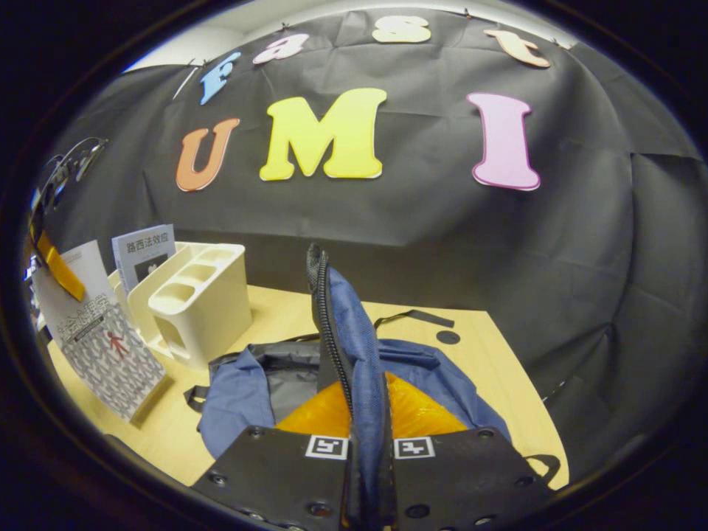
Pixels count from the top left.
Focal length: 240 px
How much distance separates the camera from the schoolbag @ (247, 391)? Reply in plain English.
Looks like 0.275 meters.
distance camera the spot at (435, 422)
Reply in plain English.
Roughly 0.076 meters from the viewpoint.
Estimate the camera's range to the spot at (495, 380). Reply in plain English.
Around 0.329 meters.
